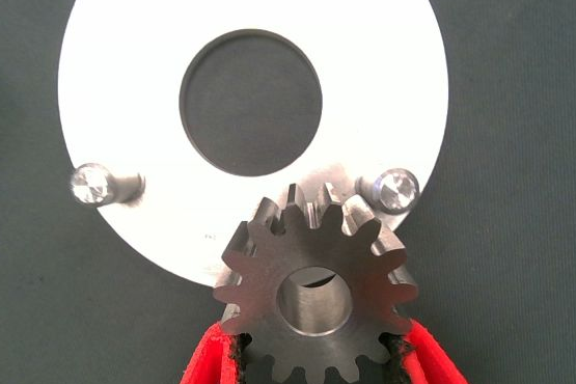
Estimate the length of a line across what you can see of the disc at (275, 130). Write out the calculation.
True size: about 13.5 cm
Opposite edges: (62, 130), (443, 130)
Size in pixels = 443 - 62 = 381 px
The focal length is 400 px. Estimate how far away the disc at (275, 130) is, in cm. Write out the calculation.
Depth = focal length * true size / size in pixels = 400 * 13.5 / 381 = 14.2 cm
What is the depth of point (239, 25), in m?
0.135
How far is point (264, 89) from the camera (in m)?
0.143
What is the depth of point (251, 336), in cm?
8.3
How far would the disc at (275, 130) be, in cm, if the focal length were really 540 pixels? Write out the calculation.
Depth = focal length * true size / size in pixels = 540 * 13.5 / 381 = 19.1 cm
